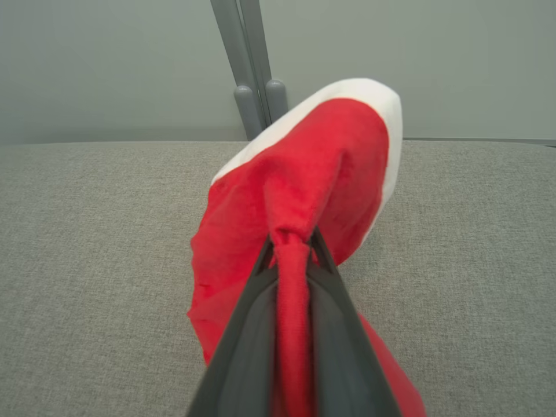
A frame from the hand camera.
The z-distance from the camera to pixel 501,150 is 0.292 metres.
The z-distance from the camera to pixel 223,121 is 0.614 metres.
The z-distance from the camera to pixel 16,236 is 0.273 metres.
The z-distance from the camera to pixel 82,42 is 0.466 metres.
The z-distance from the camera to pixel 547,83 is 0.476 metres.
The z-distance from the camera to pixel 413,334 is 0.203 metres.
